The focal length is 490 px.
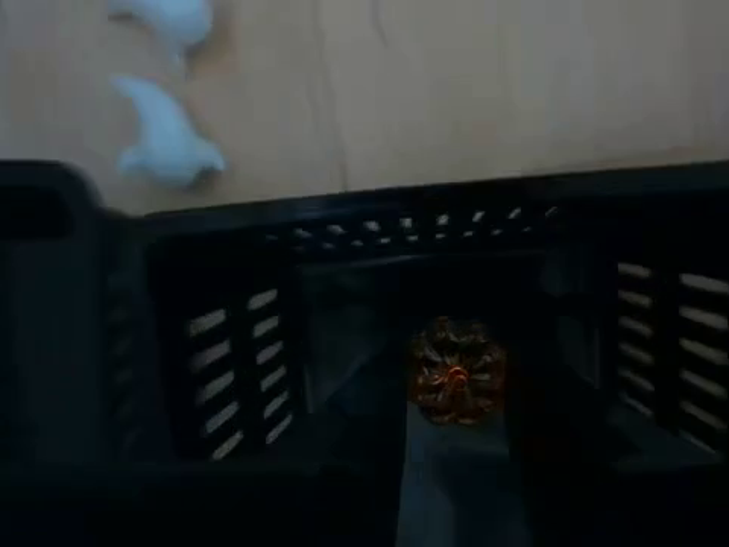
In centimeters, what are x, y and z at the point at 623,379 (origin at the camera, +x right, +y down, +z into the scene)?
(6.4, 2.6, 11.8)

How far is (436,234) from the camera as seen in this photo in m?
0.099

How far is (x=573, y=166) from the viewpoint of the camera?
0.127m

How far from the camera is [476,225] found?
0.092 metres

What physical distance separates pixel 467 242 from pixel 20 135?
4.86 inches

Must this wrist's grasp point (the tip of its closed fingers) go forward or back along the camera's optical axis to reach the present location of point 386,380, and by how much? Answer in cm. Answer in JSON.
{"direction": "back", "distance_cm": 2.4}

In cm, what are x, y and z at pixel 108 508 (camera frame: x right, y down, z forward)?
(-1.9, 1.7, 3.8)

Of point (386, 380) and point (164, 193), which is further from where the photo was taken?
point (164, 193)

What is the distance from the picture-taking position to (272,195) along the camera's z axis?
13.5 centimetres

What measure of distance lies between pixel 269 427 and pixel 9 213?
0.070m

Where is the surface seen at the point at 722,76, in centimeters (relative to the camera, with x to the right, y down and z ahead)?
(9.2, -5.1, 12.0)

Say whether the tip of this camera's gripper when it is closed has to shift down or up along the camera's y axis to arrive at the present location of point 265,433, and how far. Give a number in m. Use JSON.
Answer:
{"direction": "down", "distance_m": 0.020}

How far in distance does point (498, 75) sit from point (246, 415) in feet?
0.343

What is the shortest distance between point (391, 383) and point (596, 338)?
0.072m

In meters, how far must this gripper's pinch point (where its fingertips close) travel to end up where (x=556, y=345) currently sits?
0.040

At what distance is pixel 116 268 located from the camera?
0.286 feet

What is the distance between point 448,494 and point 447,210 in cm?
9.4

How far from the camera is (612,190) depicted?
0.072m

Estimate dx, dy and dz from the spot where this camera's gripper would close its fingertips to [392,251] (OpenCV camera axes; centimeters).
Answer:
(-1.2, -2.4, 1.4)

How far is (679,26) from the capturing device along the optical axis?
12.0cm

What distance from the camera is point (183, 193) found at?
137 millimetres

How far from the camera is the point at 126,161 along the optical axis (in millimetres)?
134

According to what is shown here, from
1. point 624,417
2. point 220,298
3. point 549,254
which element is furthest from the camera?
point 549,254

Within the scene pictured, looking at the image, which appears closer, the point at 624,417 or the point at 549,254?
the point at 624,417

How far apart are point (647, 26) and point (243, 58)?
10.5cm

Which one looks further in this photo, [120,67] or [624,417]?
[120,67]

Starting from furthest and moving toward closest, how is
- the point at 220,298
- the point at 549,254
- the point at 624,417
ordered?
the point at 549,254
the point at 220,298
the point at 624,417
